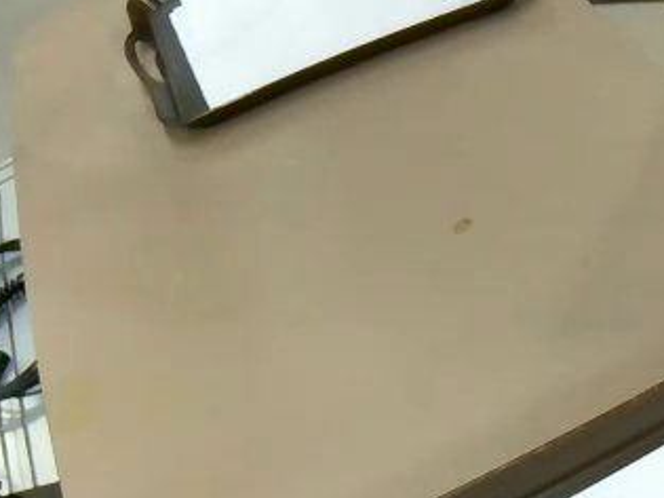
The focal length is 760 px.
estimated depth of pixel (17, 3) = 284 cm.
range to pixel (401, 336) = 53 cm.
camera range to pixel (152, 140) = 72 cm.
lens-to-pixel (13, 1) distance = 286 cm.
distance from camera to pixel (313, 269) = 59 cm.
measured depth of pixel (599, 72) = 64 cm.
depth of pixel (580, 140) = 60 cm.
